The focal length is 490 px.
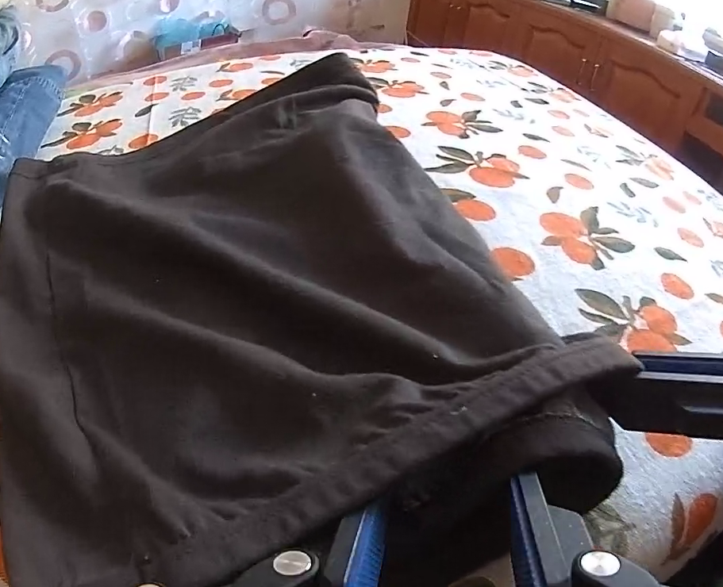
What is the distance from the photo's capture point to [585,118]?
1.260 feet

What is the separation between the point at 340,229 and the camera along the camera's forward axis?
18.4 centimetres

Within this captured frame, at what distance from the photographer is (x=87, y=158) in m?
0.23

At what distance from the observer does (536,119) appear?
0.36 m

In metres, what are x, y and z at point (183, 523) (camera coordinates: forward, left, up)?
(0.106, 0.046, -0.054)

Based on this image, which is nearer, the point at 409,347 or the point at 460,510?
the point at 460,510

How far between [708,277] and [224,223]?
0.25 metres

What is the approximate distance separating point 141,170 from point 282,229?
4.05 inches

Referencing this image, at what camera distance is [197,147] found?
0.24 m

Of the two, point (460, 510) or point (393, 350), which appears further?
point (393, 350)

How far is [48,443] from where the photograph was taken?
12.1 centimetres

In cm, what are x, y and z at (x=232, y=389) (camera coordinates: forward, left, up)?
(13.3, 3.7, -2.6)

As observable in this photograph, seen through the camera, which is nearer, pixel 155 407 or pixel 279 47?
pixel 155 407

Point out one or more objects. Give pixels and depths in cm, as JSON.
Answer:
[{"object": "orange-print bedsheet", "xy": [618, 234], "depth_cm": 24.5}, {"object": "wooden cabinet", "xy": [618, 59], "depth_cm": 124.6}]

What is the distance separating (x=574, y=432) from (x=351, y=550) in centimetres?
6.2

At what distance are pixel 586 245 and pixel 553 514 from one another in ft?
0.59

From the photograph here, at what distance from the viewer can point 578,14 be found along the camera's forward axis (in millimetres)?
1333

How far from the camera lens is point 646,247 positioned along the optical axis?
9.42 inches
